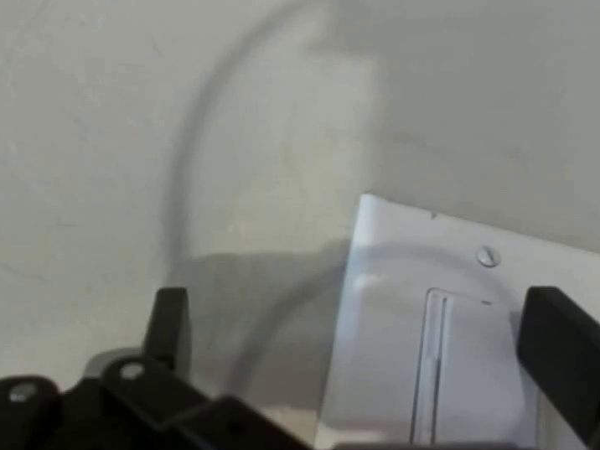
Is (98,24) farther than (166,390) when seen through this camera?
Yes

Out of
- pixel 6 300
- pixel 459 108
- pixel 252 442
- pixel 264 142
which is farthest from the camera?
pixel 459 108

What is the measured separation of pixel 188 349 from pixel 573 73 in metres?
0.187

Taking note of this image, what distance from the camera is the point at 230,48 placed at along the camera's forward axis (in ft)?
0.734

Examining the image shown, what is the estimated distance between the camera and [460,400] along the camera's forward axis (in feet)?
0.546

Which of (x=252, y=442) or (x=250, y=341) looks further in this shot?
(x=250, y=341)

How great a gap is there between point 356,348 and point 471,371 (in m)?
0.032

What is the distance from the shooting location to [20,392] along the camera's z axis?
10.0 cm

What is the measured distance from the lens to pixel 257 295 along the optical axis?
6.95 inches

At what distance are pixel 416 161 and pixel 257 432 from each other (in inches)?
5.54

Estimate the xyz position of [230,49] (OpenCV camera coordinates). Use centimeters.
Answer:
(-2.6, -6.3, 22.3)

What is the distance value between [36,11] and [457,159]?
15.7 cm

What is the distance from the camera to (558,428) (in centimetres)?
16.9

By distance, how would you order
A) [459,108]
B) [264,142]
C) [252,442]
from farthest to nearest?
[459,108]
[264,142]
[252,442]

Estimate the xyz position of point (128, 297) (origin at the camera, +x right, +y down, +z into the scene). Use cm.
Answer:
(-4.8, 2.1, 16.9)

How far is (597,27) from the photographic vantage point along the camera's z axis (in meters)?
0.266

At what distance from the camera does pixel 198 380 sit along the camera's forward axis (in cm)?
16.0

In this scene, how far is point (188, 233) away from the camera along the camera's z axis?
0.183 metres

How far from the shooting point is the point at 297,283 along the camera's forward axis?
0.593 feet

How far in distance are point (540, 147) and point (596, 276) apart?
0.051m

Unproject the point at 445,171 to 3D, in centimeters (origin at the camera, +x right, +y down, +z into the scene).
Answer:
(4.8, -1.8, 21.3)

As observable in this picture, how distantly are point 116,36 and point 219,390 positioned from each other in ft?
0.434
